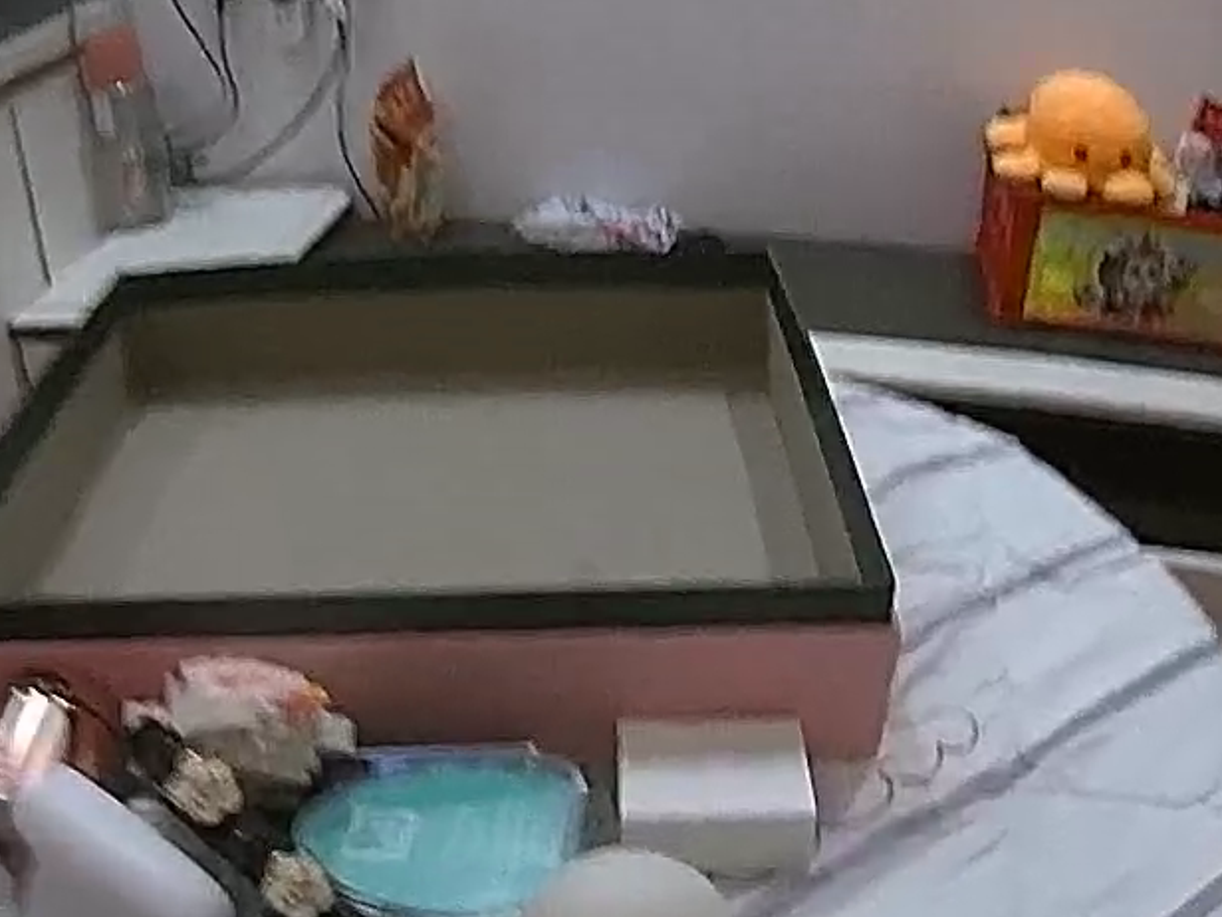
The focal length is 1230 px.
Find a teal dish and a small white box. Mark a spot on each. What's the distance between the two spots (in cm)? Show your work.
Teal dish: pixel (451, 840), depth ~ 28.5 cm
Small white box: pixel (719, 796), depth ~ 30.4 cm
Gap in the image plane ~ 6.5 cm
Depth gap = 30.4 - 28.5 = 1.9 cm
Total distance = sqrt(gap in the image plane**2 + depth gap**2) = sqrt(6.5**2 + 1.9**2) = 6.8 cm
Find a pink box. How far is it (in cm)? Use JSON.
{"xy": [407, 673], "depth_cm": 31.8}
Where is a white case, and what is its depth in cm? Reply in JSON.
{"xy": [123, 916], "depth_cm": 25.7}
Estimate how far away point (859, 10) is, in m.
1.295
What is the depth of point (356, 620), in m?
0.310
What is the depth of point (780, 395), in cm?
46.7
